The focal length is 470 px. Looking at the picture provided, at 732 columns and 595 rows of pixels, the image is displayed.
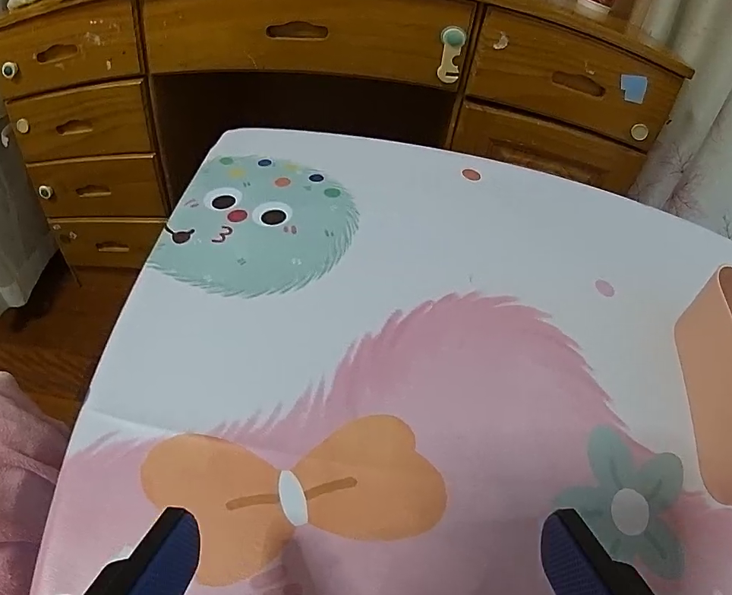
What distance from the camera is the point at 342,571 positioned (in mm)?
136

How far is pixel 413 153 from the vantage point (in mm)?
310

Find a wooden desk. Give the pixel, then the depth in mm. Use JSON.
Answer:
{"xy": [306, 33], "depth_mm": 604}

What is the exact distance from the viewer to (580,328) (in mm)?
221

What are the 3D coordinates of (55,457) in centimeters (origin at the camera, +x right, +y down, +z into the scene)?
(-28.1, 12.9, 33.5)

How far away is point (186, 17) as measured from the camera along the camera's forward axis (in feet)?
1.888

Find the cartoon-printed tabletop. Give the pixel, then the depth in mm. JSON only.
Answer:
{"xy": [444, 238], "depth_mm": 252}

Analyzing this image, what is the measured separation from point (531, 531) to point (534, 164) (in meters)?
0.693

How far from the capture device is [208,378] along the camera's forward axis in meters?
0.181

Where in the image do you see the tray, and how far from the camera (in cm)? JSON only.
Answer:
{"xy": [725, 406], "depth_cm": 16.8}

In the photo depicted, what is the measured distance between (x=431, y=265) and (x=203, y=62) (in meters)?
0.605

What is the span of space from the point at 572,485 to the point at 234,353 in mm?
150

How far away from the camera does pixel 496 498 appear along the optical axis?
0.521 feet

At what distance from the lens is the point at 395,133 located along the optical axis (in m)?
0.765

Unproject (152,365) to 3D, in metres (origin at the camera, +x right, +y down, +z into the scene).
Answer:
(-0.090, 0.026, 0.182)

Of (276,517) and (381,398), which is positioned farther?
(381,398)

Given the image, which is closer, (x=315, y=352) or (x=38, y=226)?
(x=315, y=352)

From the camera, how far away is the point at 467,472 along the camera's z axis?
6.49 inches

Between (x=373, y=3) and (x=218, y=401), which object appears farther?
(x=373, y=3)

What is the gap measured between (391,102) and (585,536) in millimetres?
730
